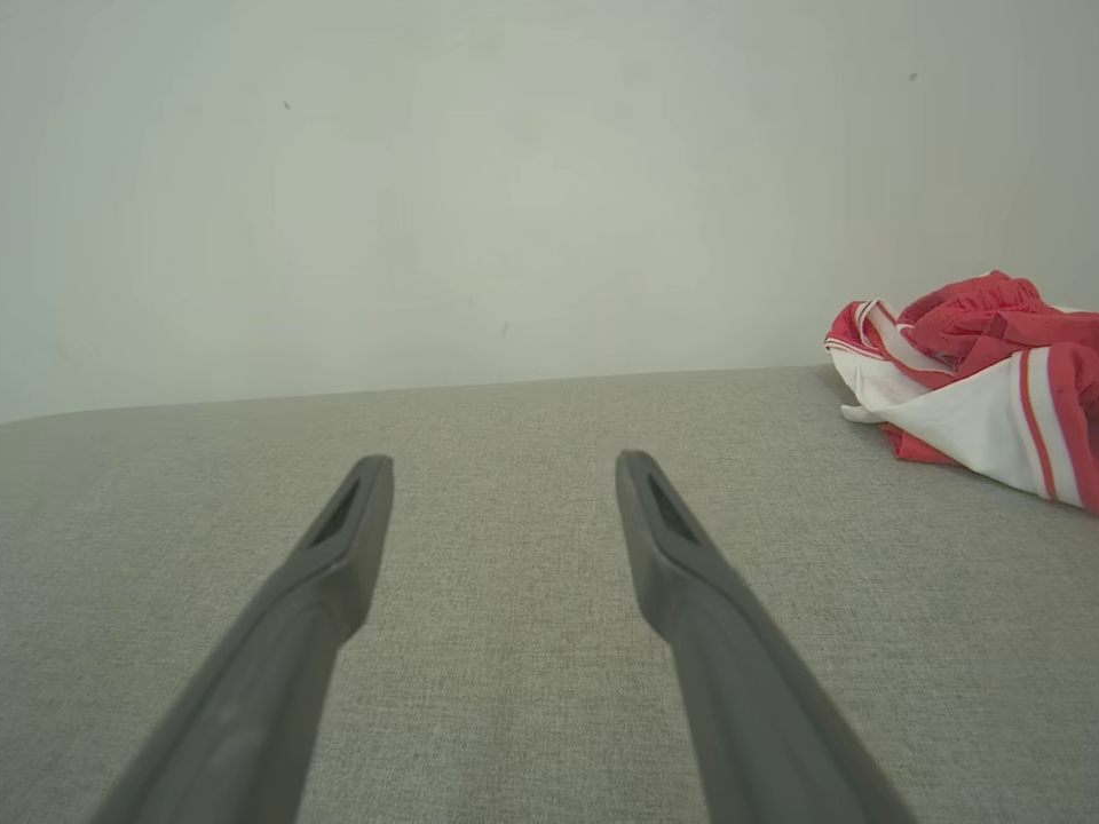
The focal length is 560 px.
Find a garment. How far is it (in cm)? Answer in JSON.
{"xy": [1090, 404], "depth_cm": 25.6}
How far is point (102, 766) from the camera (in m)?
0.200
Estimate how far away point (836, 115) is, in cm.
50.6
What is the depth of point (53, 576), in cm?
28.8
